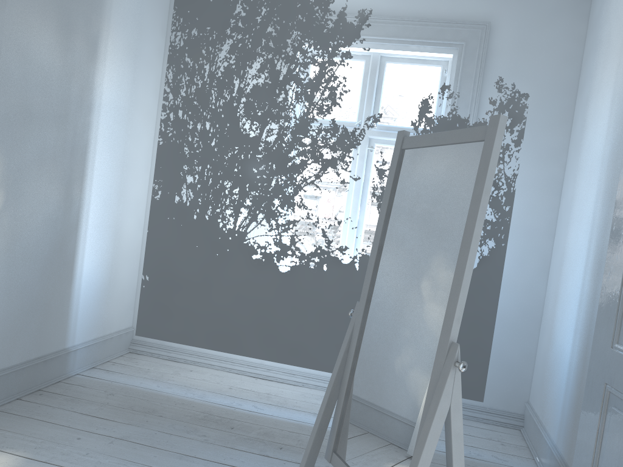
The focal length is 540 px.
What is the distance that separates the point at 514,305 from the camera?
3.45m

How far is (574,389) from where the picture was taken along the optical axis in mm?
2570

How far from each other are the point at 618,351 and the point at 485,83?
2255mm

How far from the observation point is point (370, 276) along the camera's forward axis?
180 centimetres

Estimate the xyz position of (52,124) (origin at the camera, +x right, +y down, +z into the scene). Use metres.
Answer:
(-1.39, -0.64, 2.88)

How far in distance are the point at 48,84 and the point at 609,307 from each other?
9.09 ft

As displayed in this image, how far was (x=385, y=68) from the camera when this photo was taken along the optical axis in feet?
12.1

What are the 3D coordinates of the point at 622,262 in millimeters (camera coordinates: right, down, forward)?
(983, 60, 1707)

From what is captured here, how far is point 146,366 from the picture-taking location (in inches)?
145

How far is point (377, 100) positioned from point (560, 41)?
1183 mm

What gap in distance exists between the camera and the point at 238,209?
10.7 feet

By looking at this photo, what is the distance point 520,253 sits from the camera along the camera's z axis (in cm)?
343

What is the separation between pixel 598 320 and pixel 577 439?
42 cm

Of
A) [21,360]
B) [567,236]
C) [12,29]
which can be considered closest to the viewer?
[12,29]

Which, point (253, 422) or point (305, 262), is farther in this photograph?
point (305, 262)

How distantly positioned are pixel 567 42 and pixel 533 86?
0.32 m

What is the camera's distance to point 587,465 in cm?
175

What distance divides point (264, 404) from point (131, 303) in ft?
4.42

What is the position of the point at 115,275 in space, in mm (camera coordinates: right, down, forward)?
(-1340, 218, 3696)

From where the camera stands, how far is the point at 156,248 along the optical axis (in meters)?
3.38

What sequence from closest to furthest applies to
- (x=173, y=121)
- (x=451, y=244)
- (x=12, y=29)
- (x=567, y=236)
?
(x=451, y=244) → (x=12, y=29) → (x=567, y=236) → (x=173, y=121)

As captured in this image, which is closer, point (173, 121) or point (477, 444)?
point (477, 444)

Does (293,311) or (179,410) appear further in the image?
(293,311)
